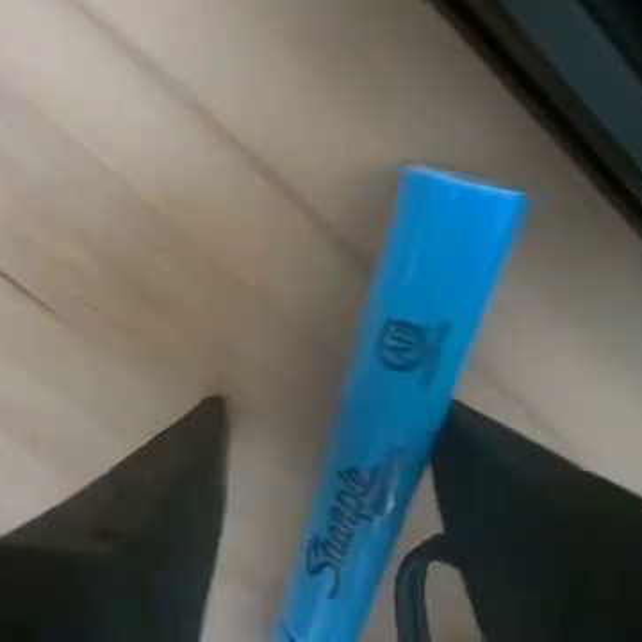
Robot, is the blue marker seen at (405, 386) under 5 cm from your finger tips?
Yes
